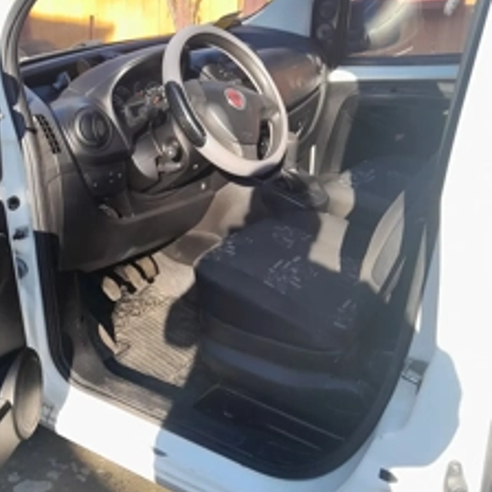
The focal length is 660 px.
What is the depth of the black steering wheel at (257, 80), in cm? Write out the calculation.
Endpoints: (177, 31), (275, 170)
Physical size ≈ 38.9 cm
Size in the image = √((275 - 177)² + (170 - 31)²) = 170 px
Distance = focal length × physical size / size in the image = 660 × 38.9 / 170 = 151.0 cm
